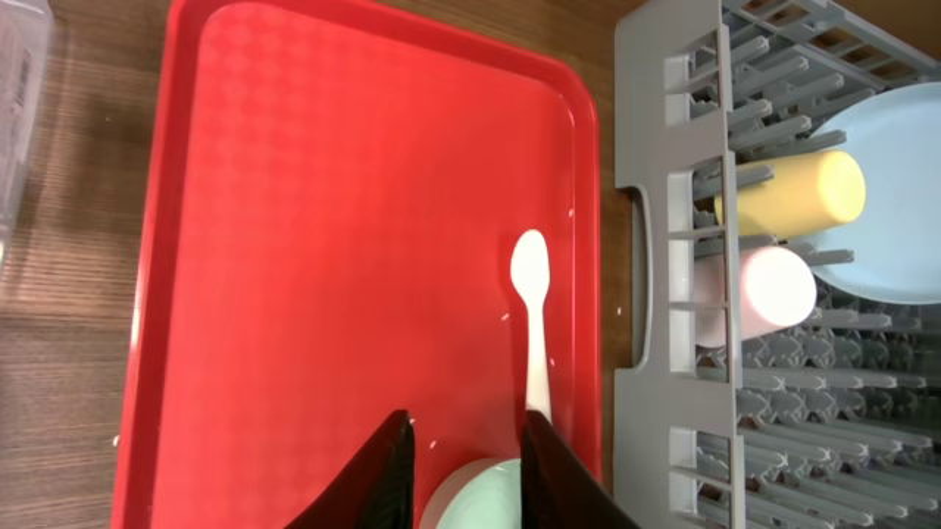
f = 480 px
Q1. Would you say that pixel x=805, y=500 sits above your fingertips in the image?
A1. no

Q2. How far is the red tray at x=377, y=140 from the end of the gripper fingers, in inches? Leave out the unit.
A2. 10.3

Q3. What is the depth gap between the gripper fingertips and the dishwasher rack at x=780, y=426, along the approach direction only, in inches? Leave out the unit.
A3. 9.8

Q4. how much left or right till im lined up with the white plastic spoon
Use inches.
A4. 1.7 right

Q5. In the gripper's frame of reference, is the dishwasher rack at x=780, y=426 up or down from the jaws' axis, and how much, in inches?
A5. 9.7 down

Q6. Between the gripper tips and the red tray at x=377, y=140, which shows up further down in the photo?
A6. the gripper tips

